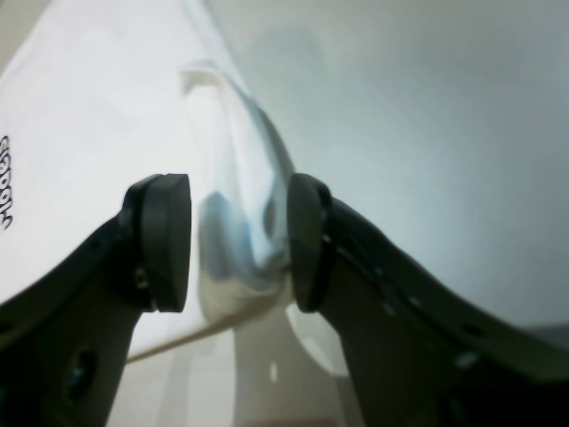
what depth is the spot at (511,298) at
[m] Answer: Roughly 0.11 meters.
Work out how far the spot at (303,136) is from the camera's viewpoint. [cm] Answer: 15 centimeters or so.
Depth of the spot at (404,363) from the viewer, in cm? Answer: Estimated at 6 centimeters.
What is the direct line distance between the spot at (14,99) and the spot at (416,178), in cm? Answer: The distance is about 38 centimeters.
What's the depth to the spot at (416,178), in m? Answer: Somewhere near 0.13 meters.
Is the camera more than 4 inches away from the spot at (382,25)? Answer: Yes.
